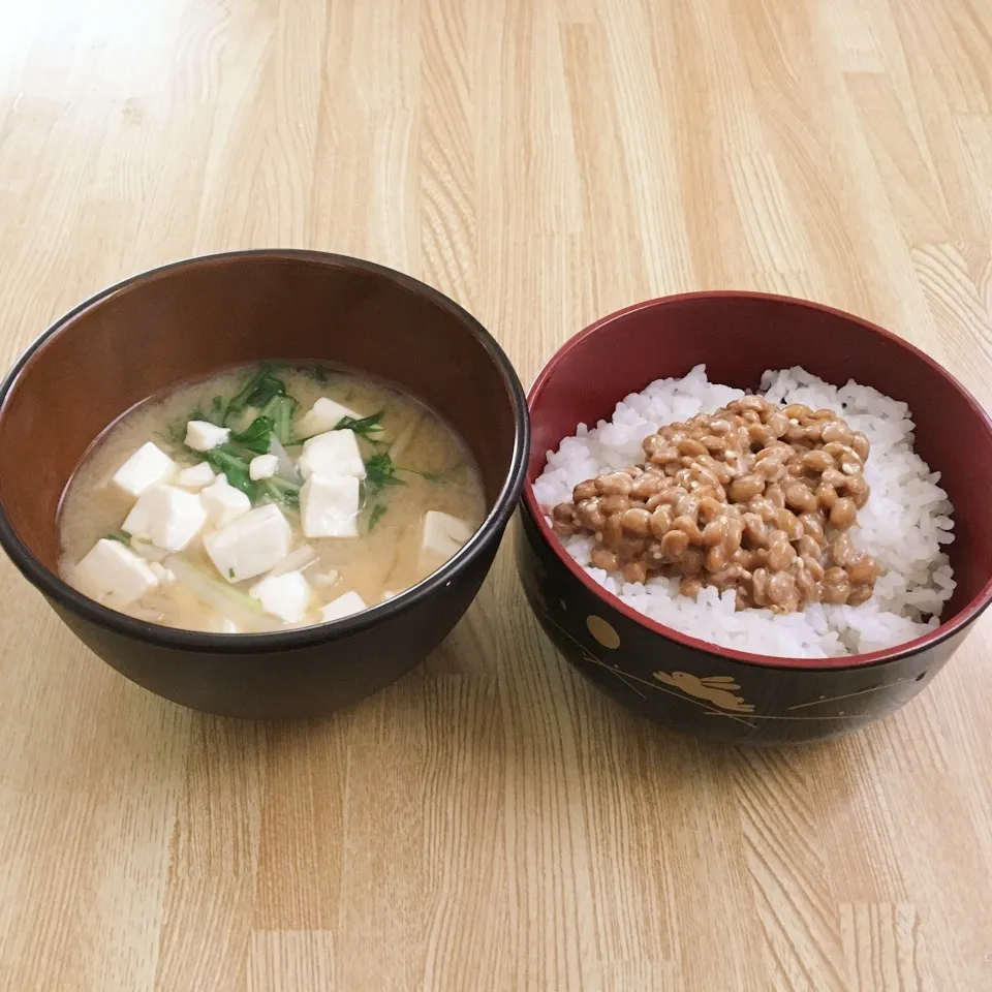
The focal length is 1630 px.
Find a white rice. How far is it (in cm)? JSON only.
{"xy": [878, 529], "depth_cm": 38.1}
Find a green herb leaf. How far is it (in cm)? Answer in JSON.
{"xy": [255, 393], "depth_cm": 40.2}
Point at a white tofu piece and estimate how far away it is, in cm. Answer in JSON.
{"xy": [250, 544], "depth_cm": 36.3}
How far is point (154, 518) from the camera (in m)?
0.369
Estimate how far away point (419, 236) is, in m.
0.500
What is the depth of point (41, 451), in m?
0.366
